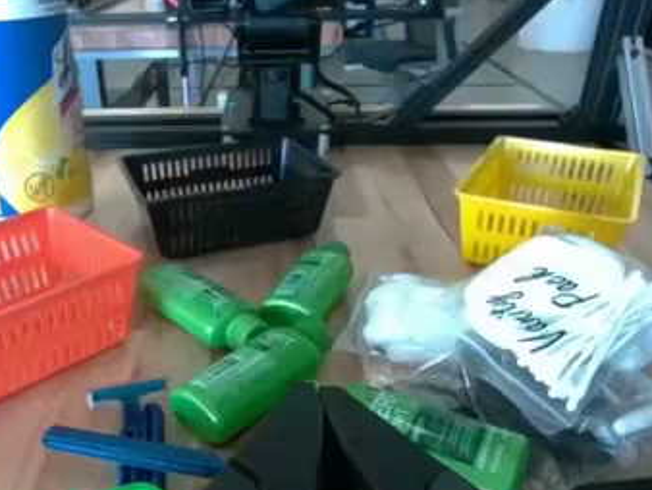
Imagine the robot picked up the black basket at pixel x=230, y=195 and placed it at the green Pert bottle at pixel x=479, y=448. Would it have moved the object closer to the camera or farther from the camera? closer
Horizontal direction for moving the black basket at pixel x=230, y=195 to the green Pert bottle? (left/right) right
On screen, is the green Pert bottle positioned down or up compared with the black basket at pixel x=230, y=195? down
